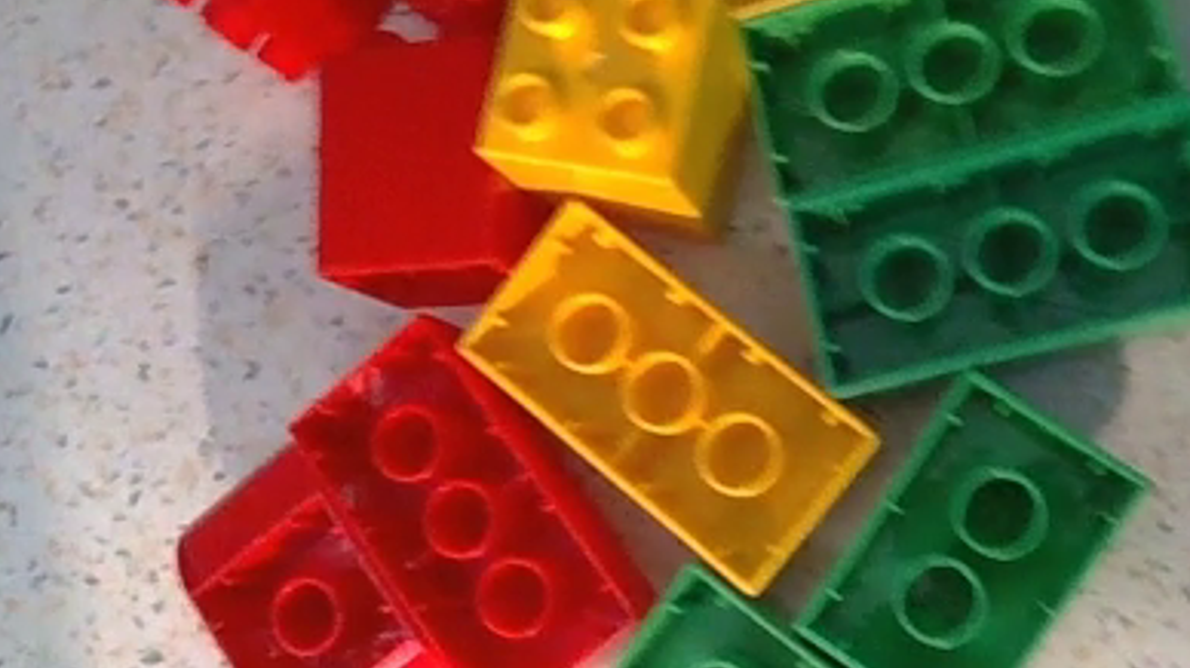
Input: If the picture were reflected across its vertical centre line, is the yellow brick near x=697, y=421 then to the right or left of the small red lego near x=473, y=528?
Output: left
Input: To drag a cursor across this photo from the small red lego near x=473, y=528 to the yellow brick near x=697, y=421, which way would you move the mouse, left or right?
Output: right
